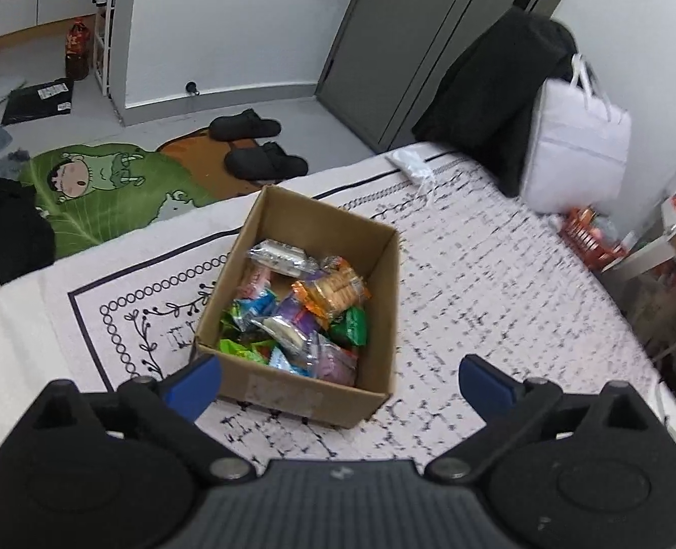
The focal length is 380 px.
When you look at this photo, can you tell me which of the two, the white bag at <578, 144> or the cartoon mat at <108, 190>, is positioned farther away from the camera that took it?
cartoon mat

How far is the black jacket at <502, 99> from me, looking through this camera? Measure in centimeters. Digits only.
64.2

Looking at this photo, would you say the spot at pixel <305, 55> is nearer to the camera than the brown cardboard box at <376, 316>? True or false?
false

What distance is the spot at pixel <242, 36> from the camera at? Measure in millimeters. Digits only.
1209

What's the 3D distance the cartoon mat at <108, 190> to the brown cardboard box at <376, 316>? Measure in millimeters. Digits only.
985

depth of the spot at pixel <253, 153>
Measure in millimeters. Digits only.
1191

